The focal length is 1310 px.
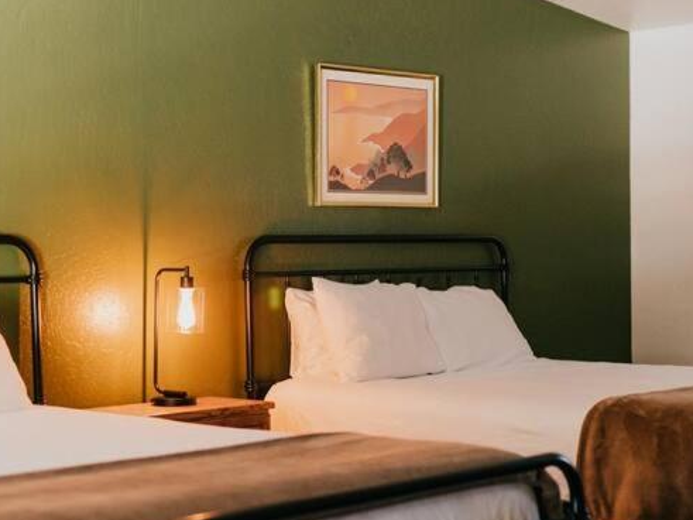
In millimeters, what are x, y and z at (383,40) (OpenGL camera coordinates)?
(151, 926, -5622)

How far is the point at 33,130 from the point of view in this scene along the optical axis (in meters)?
4.37

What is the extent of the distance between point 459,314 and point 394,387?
776mm

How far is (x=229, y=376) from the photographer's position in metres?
4.99

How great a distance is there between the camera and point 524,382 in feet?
15.7

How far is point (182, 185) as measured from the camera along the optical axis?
15.9 feet

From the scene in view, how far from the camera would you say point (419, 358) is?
5005 millimetres

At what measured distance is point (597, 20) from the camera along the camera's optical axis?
6.70 m

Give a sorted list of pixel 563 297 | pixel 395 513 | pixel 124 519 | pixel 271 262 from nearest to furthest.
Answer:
pixel 124 519 < pixel 395 513 < pixel 271 262 < pixel 563 297

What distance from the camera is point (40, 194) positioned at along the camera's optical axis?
14.4 ft

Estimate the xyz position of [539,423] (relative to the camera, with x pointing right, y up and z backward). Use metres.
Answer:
(0.59, -0.50, -4.10)

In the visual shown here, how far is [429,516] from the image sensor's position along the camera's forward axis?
2.66m

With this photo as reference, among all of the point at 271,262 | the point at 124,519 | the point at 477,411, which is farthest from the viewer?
the point at 271,262

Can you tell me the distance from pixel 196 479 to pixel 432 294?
286 cm

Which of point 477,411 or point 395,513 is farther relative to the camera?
point 477,411

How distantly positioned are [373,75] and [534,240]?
1298 mm

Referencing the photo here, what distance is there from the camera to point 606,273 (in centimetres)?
677

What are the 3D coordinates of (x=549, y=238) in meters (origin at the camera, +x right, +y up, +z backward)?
(0.97, 0.10, -6.42)

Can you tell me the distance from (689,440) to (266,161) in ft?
6.87

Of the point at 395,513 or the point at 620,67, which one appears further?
the point at 620,67

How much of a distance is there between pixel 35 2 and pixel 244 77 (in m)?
0.96

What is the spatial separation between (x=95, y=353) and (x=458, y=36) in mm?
2374
